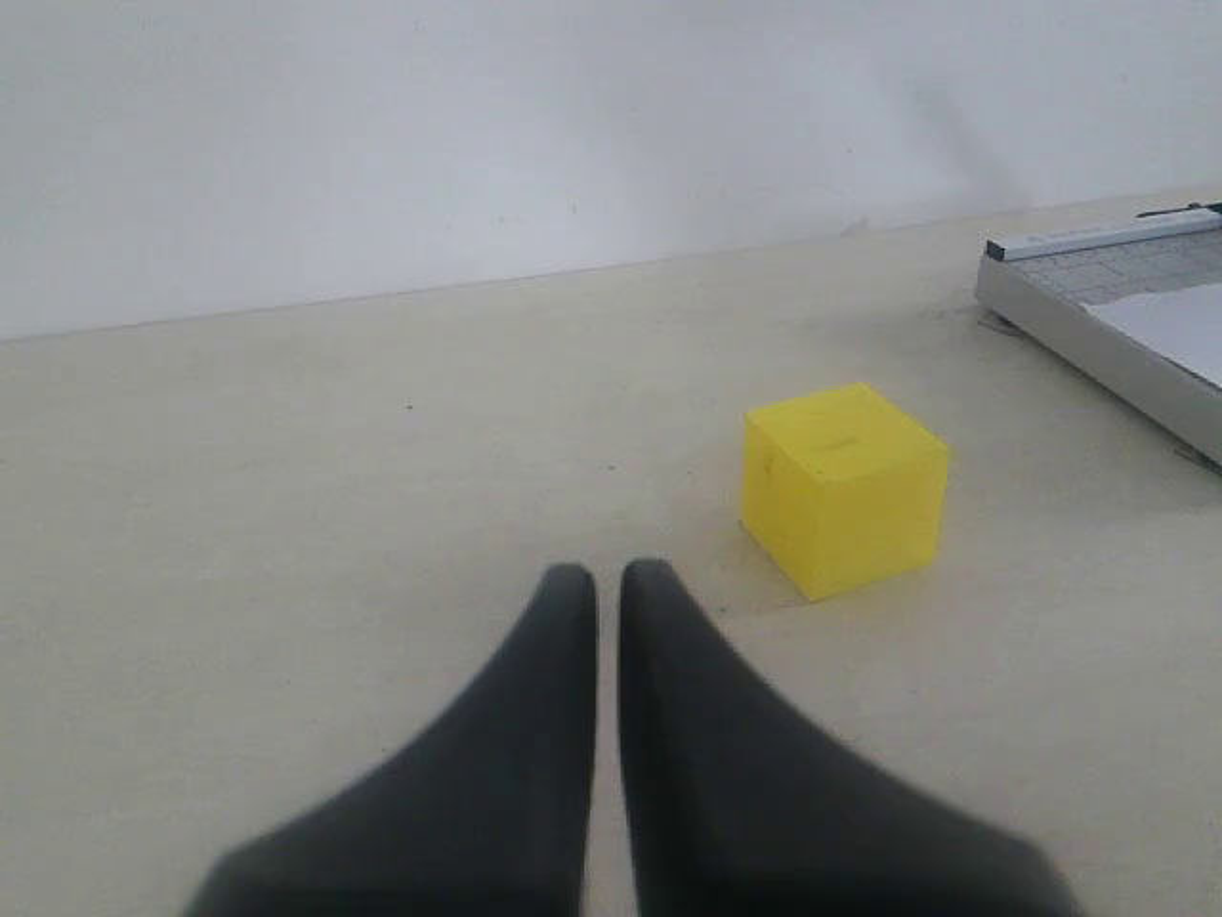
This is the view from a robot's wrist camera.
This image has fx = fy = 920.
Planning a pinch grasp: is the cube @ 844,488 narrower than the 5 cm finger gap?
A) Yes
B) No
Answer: B
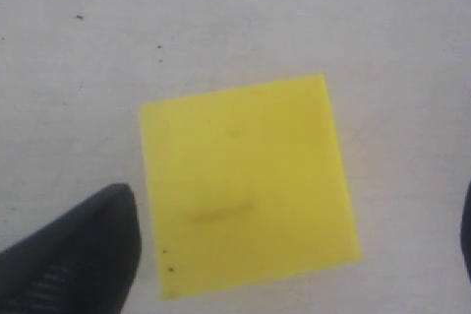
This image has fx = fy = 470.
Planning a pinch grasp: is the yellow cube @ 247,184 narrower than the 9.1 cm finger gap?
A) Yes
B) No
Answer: A
